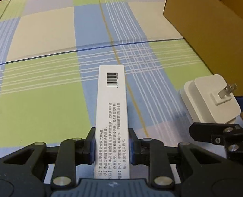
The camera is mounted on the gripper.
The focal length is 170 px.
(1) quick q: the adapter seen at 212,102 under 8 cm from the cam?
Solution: nope
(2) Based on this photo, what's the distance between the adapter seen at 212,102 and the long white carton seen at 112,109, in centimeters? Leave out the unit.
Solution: 9.6
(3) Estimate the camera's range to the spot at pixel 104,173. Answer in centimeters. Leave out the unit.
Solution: 11.4
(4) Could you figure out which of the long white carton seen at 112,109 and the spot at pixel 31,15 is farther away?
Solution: spot at pixel 31,15
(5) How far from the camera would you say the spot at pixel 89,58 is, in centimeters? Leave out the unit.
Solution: 29.9
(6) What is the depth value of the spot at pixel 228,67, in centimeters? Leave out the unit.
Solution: 25.8
